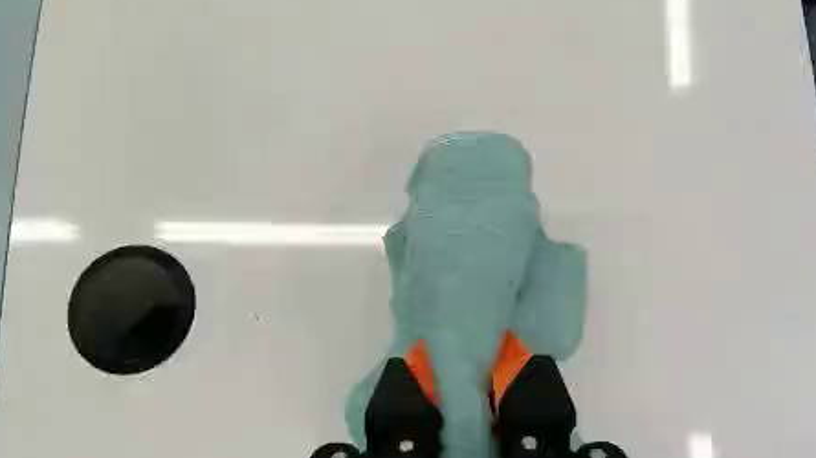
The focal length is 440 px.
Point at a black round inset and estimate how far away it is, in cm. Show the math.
Location: (131, 305)
Edges: (83, 356), (178, 262)
Size in the image = √((178 - 83)² + (356 - 262)²) = 134 px
Actual size ≈ 9.1 cm
Depth = focal length × actual size / size in the image = 440 × 9.1 / 134 = 29.9 cm
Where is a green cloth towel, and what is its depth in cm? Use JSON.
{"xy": [477, 270], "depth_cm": 13.9}
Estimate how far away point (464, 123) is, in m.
0.323
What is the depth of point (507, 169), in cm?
16.2
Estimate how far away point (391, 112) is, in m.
0.324
